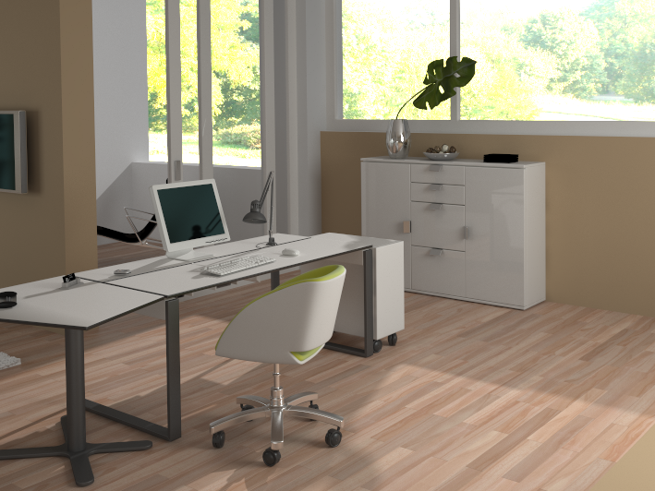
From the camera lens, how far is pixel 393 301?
5.25m

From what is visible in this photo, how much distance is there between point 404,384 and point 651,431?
1321 millimetres

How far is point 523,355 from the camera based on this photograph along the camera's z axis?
5121 millimetres

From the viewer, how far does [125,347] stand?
5.47 meters

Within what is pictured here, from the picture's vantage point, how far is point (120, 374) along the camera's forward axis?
4.95 meters

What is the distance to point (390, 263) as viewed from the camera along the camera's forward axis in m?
5.19

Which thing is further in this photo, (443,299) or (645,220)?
(443,299)

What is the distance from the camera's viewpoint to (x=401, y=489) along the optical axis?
3468mm

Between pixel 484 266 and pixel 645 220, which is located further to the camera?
pixel 484 266

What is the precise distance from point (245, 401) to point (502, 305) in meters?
2.75

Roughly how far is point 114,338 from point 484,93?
3436 millimetres

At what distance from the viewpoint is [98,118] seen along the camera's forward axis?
9.07 m

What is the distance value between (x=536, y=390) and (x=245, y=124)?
3586 millimetres

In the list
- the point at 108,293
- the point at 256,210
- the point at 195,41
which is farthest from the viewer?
the point at 195,41

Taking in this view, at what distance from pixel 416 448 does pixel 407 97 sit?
3.93 meters

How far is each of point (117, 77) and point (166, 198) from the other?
510cm

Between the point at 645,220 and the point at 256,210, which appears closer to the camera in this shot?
the point at 256,210

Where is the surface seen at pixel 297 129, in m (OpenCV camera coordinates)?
(-0.28, -1.08, 7.56)

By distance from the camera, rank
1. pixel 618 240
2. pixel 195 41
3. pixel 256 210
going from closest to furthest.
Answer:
pixel 256 210
pixel 618 240
pixel 195 41

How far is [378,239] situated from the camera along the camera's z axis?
5.36 meters

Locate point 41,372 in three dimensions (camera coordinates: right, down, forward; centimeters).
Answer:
(-169, 73, 502)

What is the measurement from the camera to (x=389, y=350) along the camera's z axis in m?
5.29

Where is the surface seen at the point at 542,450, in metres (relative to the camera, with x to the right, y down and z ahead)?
(0.97, 0.91, 3.79)
